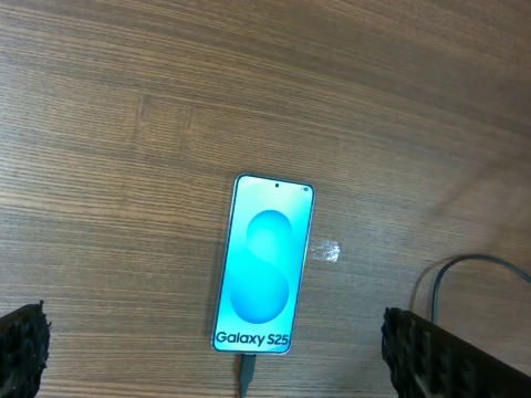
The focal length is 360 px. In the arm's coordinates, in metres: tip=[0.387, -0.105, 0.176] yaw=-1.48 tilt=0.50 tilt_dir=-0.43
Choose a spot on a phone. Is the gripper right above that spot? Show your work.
Phone: pixel (271, 200)
Spot straight below the gripper: (156, 235)
Error right in the image ≈ 0.092 m
Error up in the image ≈ 0.027 m
Image right, in the arm's axes = (cos(yaw), sin(yaw)) = (cos(-1.48), sin(-1.48)) = (0.091, -0.996)
Image up, in the arm's axes = (-sin(yaw), cos(yaw)) = (0.996, 0.091)
Move = error right · image right + error up · image up = 0.092 · (0.091, -0.996) + 0.027 · (0.996, 0.091) = (0.035, -0.089) m
New position = tip + move = (0.387, -0.105) + (0.035, -0.089) = (0.422, -0.194) m
Length of the move = √(0.035² + (-0.089)²) = 0.096 m
Lined up (within 0.02 m)? 0.096 ≥ 0.02, so no
